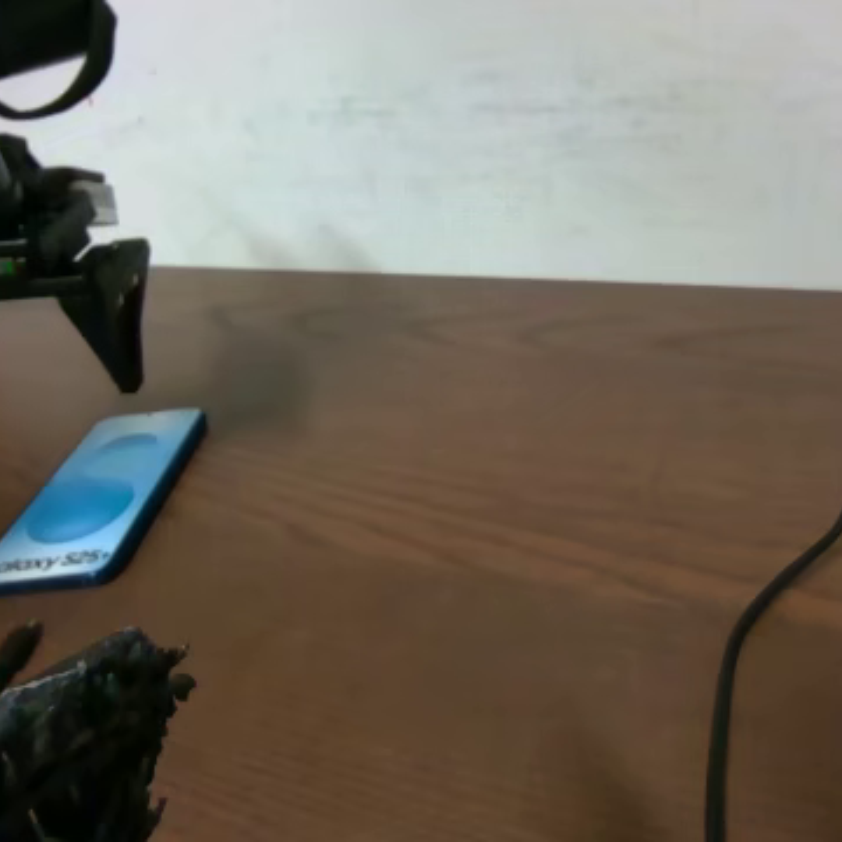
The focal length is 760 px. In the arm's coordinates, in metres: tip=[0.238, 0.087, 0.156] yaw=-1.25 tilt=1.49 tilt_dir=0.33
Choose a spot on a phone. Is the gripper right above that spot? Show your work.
Phone: pixel (66, 548)
Going straight down, the gripper lands: below the picture
Error right in the picture: about -0.248 m
Error up in the picture: about 0.234 m
Picture right, in the arm's axes = (cos(yaw), sin(yaw)) = (cos(-1.25), sin(-1.25)) = (0.315, -0.949)
Picture up, in the arm's axes = (-sin(yaw), cos(yaw)) = (0.949, 0.315)
Move = error right * picture right + error up * picture up = -0.248 * (0.315, -0.949) + 0.234 * (0.949, 0.315) = (0.144, 0.309) m
Target = tip + move = (0.238, 0.087) + (0.144, 0.309) = (0.382, 0.396) m
Distance to move = sqrt(0.144^2 + 0.309^2) = 0.341 m
Lined up (within 0.02 m)? 0.341 >= 0.02, so no
